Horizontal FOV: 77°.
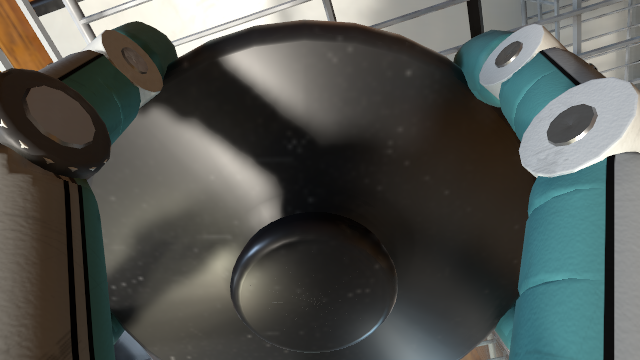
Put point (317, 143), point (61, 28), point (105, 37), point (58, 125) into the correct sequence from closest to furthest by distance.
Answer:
1. point (58, 125)
2. point (105, 37)
3. point (317, 143)
4. point (61, 28)

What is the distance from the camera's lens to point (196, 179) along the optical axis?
4.44 inches

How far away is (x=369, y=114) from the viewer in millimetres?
105

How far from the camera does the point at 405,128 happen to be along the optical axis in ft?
0.353

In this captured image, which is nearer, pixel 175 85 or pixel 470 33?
pixel 175 85

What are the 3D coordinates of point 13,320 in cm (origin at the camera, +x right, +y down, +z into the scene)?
(-3.0, 1.4, 4.0)

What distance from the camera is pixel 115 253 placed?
125 millimetres

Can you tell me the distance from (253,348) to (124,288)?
4.9 centimetres

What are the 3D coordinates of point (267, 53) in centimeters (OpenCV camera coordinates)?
(-1.3, -3.1, 9.8)

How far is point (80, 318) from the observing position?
4.4 centimetres

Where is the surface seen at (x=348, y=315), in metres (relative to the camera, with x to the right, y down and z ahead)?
(0.009, 0.040, 0.120)

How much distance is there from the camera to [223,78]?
0.101 metres

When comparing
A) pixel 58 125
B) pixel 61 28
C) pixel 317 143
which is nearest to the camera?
pixel 58 125

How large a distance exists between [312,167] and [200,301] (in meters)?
0.062

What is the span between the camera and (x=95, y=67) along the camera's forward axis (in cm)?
7.5

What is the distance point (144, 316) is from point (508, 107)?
0.129 m

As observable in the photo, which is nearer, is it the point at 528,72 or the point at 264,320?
the point at 528,72

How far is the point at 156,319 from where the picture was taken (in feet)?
0.454

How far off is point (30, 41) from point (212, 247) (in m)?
0.941

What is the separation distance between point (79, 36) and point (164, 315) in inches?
27.07

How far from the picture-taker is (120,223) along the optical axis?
120 mm

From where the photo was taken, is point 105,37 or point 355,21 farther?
point 355,21

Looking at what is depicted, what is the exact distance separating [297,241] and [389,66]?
0.167 ft
